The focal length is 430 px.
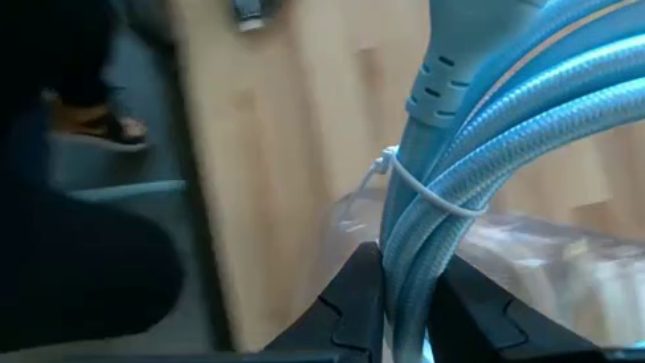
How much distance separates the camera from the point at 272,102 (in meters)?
0.361

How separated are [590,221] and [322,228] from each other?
0.223 m

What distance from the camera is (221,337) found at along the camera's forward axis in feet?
1.118

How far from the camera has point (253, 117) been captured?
361 mm

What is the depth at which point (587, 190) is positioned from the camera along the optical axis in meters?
0.338

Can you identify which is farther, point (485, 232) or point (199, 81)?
point (199, 81)

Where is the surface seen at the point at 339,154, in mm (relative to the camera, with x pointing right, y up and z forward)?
(15, 22, 353)

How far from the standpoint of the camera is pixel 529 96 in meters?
0.070

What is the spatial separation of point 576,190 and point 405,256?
0.321 m

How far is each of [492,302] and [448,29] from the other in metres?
0.046

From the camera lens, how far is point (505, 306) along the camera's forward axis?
6.8 centimetres

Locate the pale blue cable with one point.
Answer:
(558,121)

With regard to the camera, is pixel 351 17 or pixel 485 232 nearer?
pixel 485 232

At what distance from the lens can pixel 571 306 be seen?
328 millimetres

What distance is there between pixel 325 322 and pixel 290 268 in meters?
0.285

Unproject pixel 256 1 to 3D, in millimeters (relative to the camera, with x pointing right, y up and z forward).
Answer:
(-54, 149, 364)

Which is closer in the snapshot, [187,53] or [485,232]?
[485,232]

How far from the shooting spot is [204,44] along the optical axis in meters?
0.370
